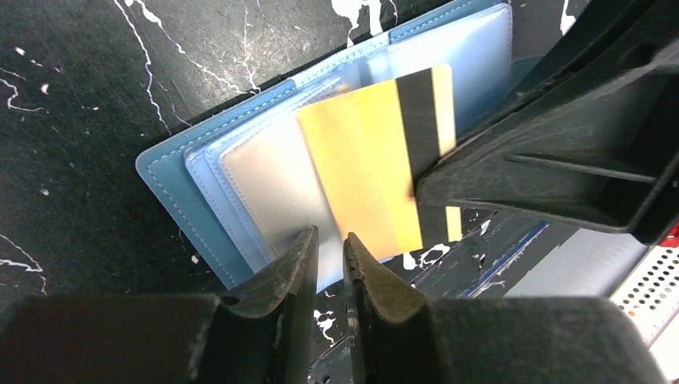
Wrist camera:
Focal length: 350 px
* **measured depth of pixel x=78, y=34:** 3in
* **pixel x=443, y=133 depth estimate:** 5in
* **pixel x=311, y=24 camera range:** 5in
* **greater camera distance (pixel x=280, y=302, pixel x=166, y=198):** Pixel x=166, y=198
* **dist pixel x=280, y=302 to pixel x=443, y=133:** 4in
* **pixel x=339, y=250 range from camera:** 6in
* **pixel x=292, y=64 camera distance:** 5in
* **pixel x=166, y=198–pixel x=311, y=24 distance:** 3in
